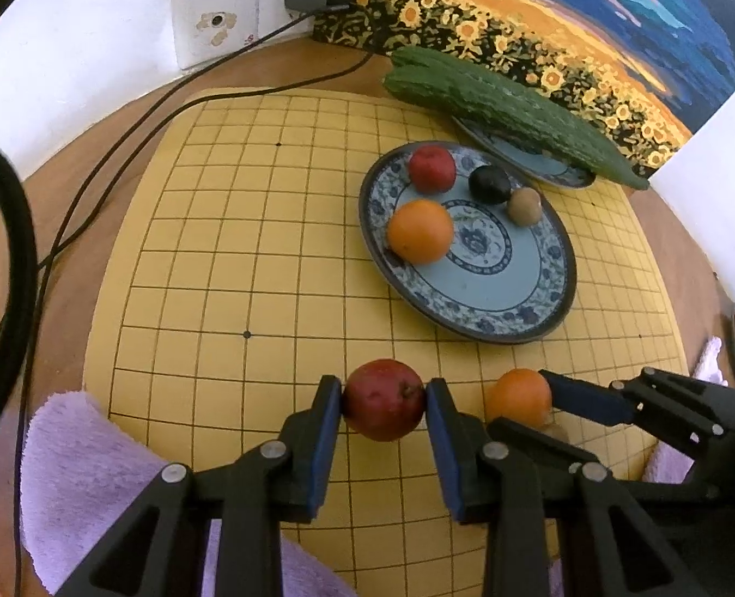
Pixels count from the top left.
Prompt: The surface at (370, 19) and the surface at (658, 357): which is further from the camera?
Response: The surface at (370, 19).

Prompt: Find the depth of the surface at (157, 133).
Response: 196 millimetres.

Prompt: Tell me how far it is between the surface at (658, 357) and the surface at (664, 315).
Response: 53 millimetres.

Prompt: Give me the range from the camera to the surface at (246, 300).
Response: 158 millimetres.

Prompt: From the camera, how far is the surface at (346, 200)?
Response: 196 millimetres.

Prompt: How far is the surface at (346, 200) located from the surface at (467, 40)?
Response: 257 millimetres.

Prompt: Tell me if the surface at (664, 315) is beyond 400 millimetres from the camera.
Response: No.

